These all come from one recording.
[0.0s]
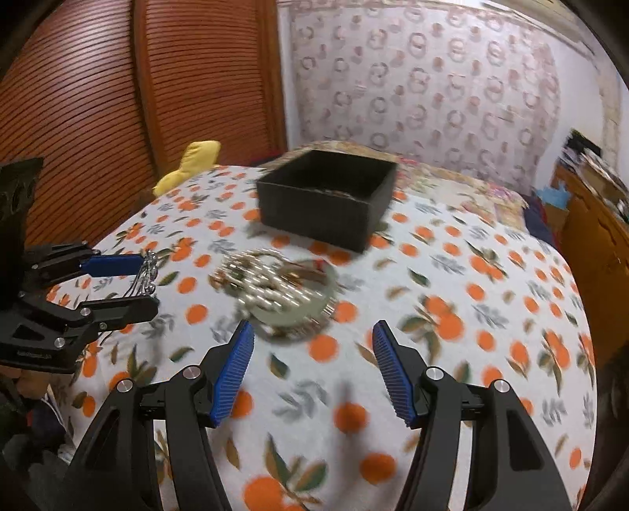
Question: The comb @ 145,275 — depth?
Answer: It's 15.1 centimetres away.

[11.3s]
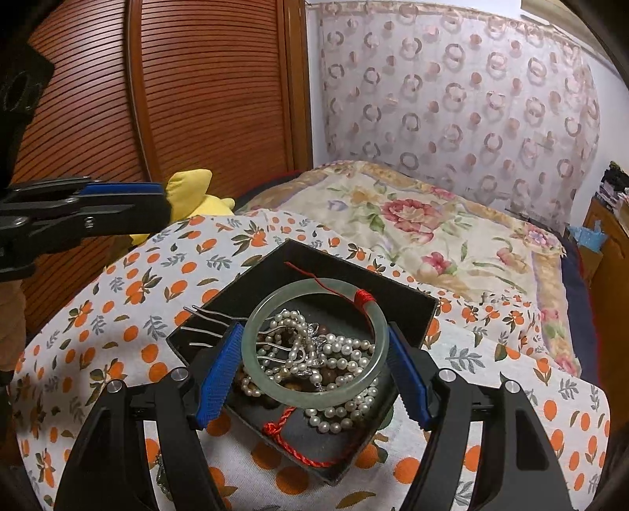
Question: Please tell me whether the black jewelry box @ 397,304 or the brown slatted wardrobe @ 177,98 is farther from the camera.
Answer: That would be the brown slatted wardrobe.

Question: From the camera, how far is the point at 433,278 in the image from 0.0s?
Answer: Close to 20.6 centimetres.

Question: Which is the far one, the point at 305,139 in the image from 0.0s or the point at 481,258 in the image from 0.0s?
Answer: The more distant is the point at 305,139 in the image from 0.0s.

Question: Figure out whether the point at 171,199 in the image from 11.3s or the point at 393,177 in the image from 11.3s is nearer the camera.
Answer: the point at 171,199 in the image from 11.3s

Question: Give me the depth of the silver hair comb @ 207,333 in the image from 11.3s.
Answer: Around 15.2 centimetres.

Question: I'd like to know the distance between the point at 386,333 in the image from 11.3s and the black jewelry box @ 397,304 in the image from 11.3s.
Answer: Just about 6.6 centimetres.

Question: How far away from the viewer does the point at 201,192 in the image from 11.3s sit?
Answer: The point at 201,192 in the image from 11.3s sits about 52.5 centimetres away.

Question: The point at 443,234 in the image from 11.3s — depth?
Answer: I'd estimate 78.8 centimetres.

